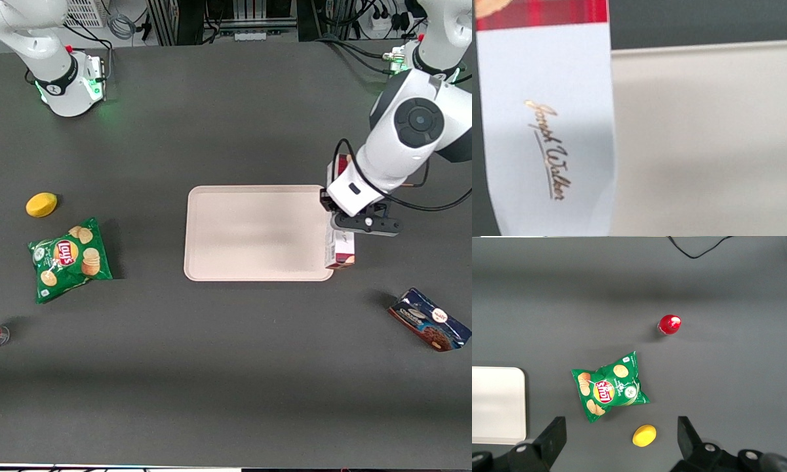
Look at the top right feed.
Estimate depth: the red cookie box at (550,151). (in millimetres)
around 109 mm
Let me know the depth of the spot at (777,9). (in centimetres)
around 37.2 cm
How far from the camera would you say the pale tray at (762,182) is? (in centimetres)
around 38.2 cm
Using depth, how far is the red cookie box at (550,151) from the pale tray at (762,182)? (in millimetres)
around 315 mm
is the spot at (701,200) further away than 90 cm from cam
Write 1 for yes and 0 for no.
0
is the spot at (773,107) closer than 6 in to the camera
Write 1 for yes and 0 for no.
0
